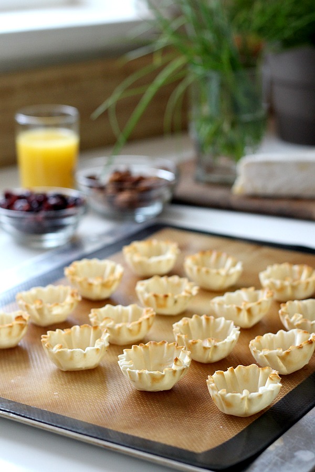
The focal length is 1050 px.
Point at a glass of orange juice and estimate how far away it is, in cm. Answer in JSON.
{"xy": [46, 145], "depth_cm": 105.9}
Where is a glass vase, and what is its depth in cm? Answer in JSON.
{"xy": [226, 121], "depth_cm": 107.4}
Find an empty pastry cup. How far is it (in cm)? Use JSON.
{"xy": [244, 389], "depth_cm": 71.7}
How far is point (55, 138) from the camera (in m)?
1.066
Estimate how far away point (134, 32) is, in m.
1.278
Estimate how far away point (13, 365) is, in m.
0.759
